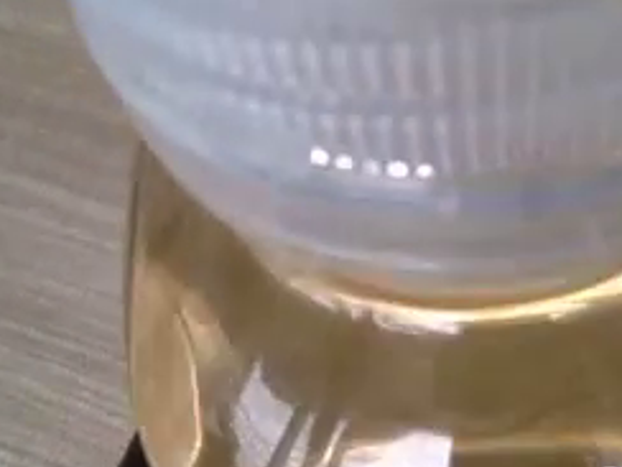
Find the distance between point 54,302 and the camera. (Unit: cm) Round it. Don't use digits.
Twenty-two centimetres.

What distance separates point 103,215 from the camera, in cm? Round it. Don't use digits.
Twenty-three centimetres.

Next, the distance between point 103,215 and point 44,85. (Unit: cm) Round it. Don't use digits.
Five centimetres.

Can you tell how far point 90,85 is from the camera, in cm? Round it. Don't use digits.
Twenty-five centimetres.

